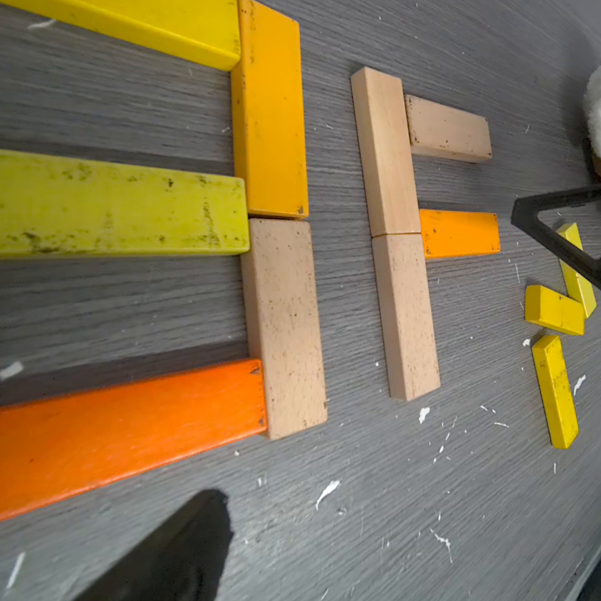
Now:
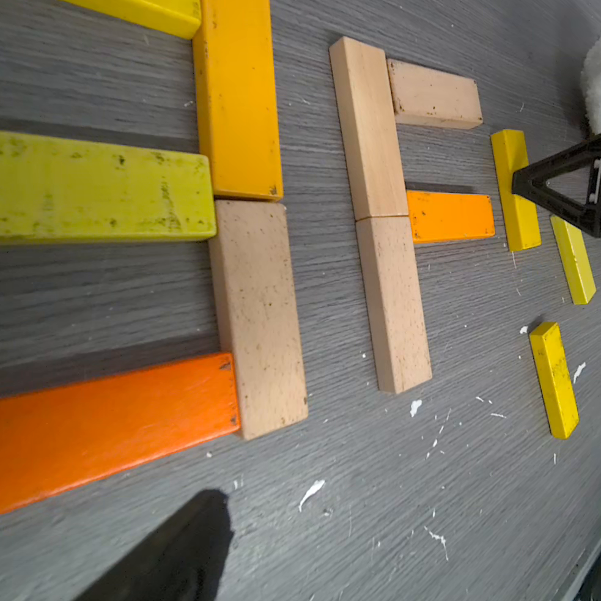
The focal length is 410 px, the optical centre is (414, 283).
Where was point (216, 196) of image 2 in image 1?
[250, 215]
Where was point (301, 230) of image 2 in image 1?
[322, 245]
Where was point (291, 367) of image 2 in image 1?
[313, 373]
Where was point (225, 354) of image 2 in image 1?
[255, 360]
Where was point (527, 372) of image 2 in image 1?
[529, 383]
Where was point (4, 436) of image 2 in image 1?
[67, 430]
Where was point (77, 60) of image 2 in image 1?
[131, 91]
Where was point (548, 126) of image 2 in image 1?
[551, 146]
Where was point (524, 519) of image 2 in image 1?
[524, 526]
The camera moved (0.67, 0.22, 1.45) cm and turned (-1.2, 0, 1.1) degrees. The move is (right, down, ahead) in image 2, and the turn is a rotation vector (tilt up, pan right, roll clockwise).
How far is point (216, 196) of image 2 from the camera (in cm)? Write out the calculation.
Match in image 1: (250, 215)
Lens distortion: small
Without the rotation = (250, 215) rotated by (1.2, 0, -1.1) degrees = (248, 209)
Shift in x = 248 - 216 = 32 px
Pixels from centre = 248 - 414 = -166 px
Depth = (focal length * move right - pixels from centre * move ahead) / shift = (410 * 0.67 - (-166) * 1.45) / 32 = (274.7 - (-240.7)) / 32 = 515.4 / 32 = 16.1 cm
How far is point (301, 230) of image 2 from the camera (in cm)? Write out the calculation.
Match in image 1: (322, 245)
Lens distortion: small
Without the rotation = (322, 245) rotated by (1.2, 0, -1.1) degrees = (321, 238)
Shift in x = 321 - 301 = 20 px
Pixels from centre = 321 - 414 = -93 px
Depth = (focal length * move right - pixels from centre * move ahead) / shift = (410 * 0.67 - (-93) * 1.45) / 20 = (274.7 - (-134.85)) / 20 = 409.55 / 20 = 20.5 cm
